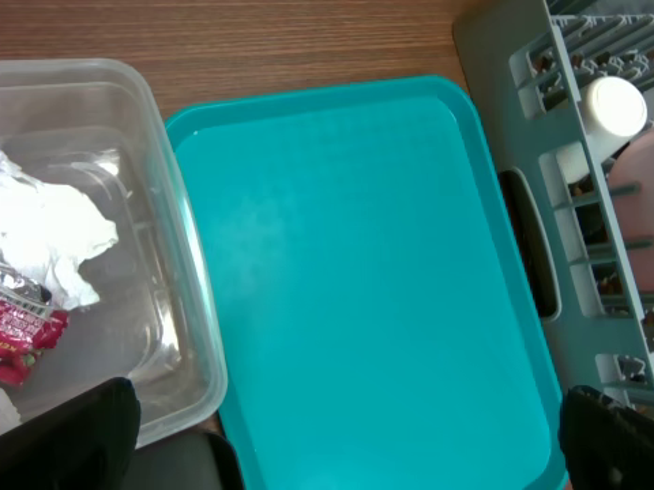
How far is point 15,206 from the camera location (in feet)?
0.831

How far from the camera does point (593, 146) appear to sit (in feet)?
1.157

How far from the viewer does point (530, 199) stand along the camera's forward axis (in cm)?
41.0

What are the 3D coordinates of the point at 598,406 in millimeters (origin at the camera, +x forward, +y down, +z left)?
(80, 30, -51)

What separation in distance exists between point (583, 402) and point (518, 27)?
0.390m

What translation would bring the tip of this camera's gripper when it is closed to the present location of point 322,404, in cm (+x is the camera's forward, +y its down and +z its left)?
(24.8, 9.0, 0.8)

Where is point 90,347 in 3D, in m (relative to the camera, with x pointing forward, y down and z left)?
(0.291, 0.066, 0.151)

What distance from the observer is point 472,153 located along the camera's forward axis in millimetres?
425

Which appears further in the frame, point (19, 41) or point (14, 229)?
point (19, 41)

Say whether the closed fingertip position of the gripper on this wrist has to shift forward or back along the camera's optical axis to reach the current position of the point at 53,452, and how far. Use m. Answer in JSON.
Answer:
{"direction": "back", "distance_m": 0.023}

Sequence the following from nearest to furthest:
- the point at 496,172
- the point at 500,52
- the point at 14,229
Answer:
the point at 14,229
the point at 500,52
the point at 496,172

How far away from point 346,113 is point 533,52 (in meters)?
0.175

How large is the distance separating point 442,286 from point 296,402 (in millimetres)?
164

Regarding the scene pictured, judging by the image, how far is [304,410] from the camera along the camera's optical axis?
0.337 meters

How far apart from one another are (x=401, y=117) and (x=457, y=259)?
0.141m

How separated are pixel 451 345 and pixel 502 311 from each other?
0.224ft

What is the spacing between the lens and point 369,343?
36.5 centimetres

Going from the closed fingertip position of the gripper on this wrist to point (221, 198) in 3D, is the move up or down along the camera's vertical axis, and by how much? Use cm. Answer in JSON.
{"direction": "up", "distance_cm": 6.9}

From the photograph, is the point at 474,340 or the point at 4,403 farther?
the point at 474,340

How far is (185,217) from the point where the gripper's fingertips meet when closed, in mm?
160

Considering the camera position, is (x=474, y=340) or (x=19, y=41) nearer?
(x=19, y=41)

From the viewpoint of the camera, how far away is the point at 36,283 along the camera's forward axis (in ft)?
0.837

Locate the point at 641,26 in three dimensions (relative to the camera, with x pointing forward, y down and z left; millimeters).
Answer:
(422, -220, -315)

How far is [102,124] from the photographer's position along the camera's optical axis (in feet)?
0.910

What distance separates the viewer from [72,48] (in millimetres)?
317

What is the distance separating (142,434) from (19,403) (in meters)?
0.118

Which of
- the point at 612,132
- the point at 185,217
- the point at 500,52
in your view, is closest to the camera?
the point at 185,217
